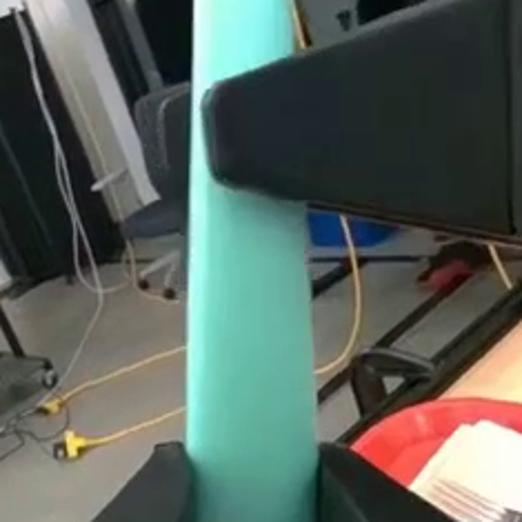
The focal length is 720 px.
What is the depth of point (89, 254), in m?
5.016
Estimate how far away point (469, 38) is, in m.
0.087
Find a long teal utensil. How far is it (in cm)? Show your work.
Location: (254, 454)
Edge pixels: (188, 322), (310, 321)
Apparent size = sqrt((310 - 188)**2 + (322 - 321)**2) = 122 px
Actual size ~ 1.7 cm
Distance = focal length * actual size / apparent size = 720 * 1.7 / 122 = 10.0 cm
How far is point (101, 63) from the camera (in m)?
4.968
